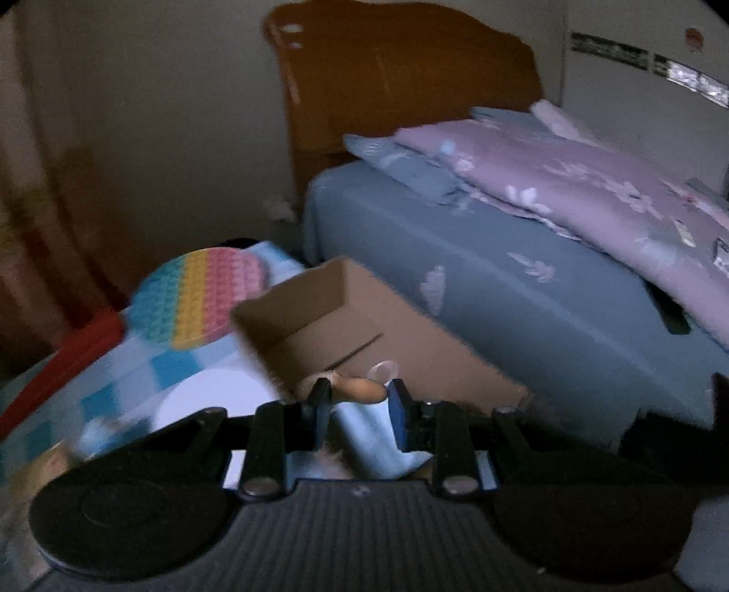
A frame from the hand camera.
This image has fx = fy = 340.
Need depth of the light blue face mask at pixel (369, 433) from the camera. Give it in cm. 22.8 cm
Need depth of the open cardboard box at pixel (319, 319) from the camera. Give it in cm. 36.1 cm
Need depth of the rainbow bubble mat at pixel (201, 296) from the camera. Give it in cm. 39.5 cm
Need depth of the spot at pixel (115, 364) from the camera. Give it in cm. 32.3 cm
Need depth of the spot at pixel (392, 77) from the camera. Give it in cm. 101.6 cm
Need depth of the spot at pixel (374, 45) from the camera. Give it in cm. 93.4 cm
